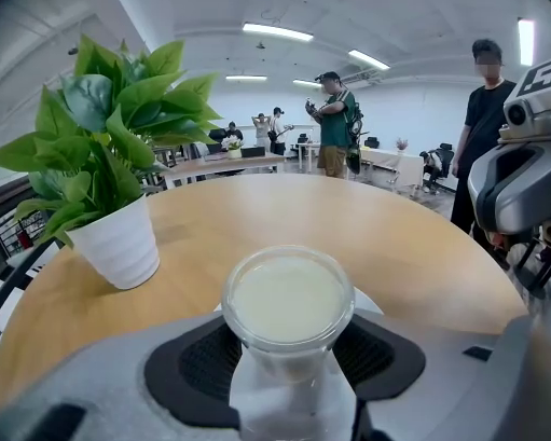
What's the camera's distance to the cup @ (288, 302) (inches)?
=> 2.5 inches.
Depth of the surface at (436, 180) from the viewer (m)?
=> 2.700 meters.
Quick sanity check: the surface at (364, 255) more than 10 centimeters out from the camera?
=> Yes.
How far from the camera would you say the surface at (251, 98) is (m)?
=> 4.631 meters.
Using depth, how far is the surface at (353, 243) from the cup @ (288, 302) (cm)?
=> 20.0 centimeters.
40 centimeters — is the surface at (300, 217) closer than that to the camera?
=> Yes.
